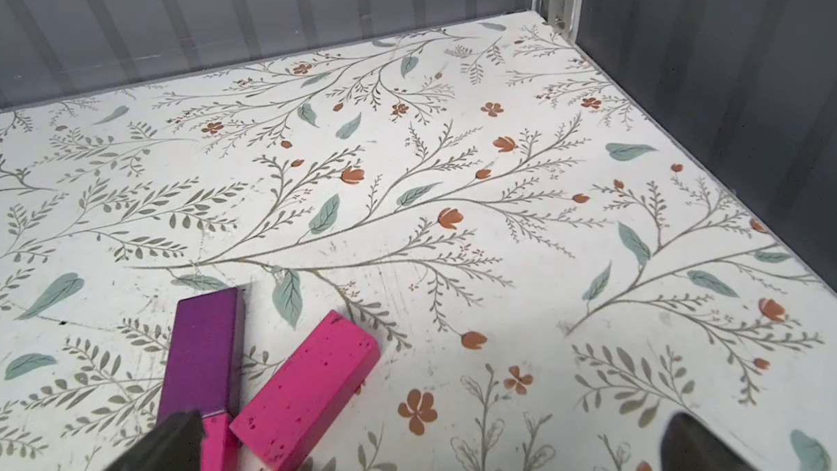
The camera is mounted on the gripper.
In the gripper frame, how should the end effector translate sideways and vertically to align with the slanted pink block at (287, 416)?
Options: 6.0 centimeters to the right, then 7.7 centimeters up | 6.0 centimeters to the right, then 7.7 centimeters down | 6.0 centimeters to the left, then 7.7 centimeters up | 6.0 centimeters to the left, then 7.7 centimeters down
6.0 centimeters to the left, then 7.7 centimeters down
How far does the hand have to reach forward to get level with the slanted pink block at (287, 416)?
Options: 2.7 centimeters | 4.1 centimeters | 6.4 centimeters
6.4 centimeters
